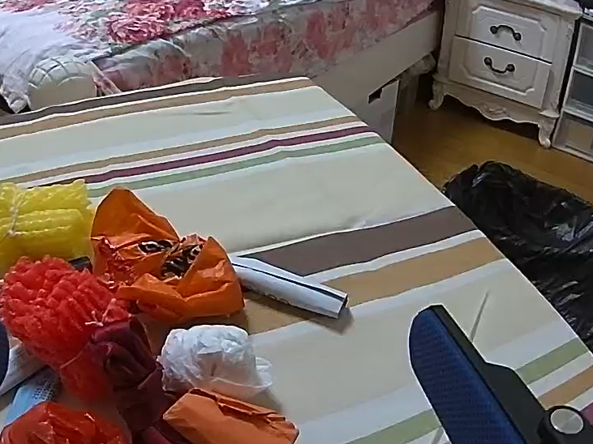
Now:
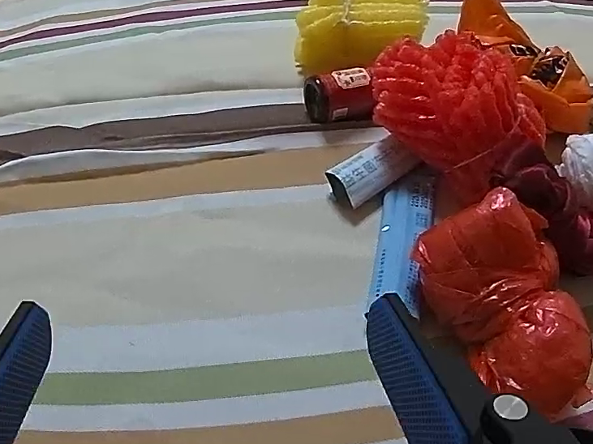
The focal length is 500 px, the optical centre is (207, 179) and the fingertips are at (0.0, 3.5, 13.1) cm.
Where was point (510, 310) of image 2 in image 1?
out of view
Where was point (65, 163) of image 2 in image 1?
out of view
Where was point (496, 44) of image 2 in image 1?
[128, 245]
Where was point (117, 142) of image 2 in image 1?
out of view
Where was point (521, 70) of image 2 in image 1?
[144, 270]
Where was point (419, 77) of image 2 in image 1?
[17, 300]
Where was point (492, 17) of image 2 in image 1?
[131, 215]
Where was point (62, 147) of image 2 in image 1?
out of view
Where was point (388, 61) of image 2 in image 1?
[6, 283]
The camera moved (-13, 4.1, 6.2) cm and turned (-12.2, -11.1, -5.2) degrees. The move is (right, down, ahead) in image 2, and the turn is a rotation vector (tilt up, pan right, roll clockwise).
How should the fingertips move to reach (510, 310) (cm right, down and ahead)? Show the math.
Match in image 1: out of view, so can't triangulate
Depth by eye ≈ 12.7 cm
Right of the camera ≈ 9.2 cm
Down from the camera ≈ 4.0 cm
From the fingertips = (right, down, depth) - fingertips = (9.2, 4.0, 12.7) - (0.0, 3.5, 13.1) = (9.2, 0.5, -0.4) cm
Would the fingertips close on that exact spot? no
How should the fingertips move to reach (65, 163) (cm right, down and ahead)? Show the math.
Match in image 1: out of view, so can't triangulate
Depth by eye ≈ 23.0 cm
Right of the camera ≈ -6.8 cm
Down from the camera ≈ -0.8 cm
From the fingertips = (right, down, depth) - fingertips = (-6.8, -0.8, 23.0) - (0.0, 3.5, 13.1) = (-6.8, -4.3, 9.9) cm
Would the fingertips close on that exact spot? no
